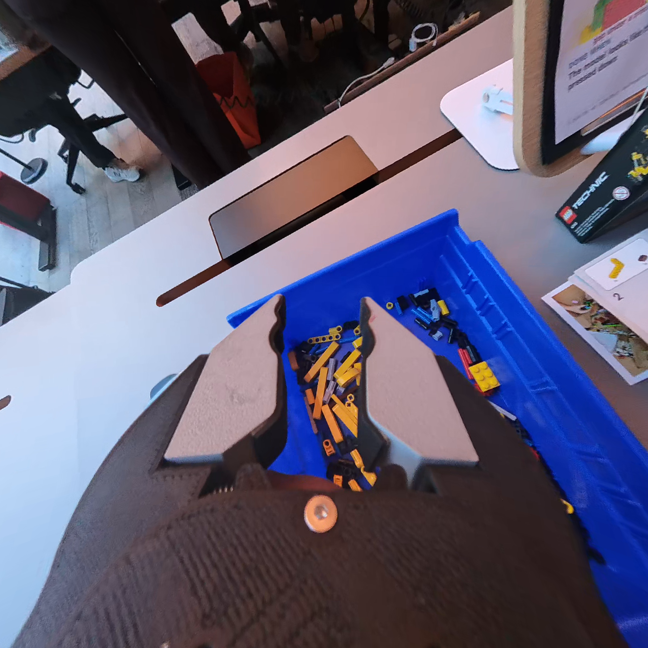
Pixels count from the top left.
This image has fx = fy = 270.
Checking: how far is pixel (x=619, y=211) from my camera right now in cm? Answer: 23.3 centimetres.
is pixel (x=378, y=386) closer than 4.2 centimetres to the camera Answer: No.
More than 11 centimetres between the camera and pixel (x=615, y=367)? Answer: Yes.
